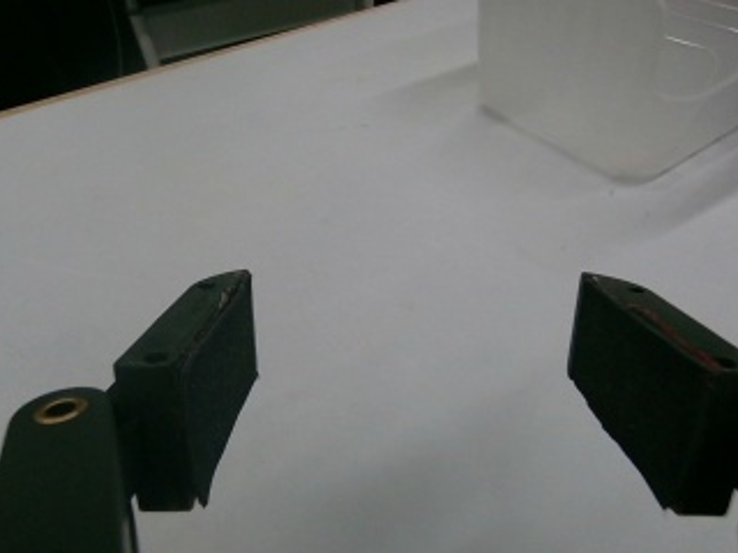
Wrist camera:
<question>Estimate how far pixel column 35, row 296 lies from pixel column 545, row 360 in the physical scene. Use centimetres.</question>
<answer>Approx. 22.7 cm</answer>
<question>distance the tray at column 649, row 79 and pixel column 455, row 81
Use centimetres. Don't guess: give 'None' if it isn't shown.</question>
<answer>Approx. 16.0 cm</answer>
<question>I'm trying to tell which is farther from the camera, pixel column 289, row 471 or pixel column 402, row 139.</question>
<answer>Pixel column 402, row 139</answer>
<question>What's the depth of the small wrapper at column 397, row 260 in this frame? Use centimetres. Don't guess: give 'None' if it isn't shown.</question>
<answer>None</answer>
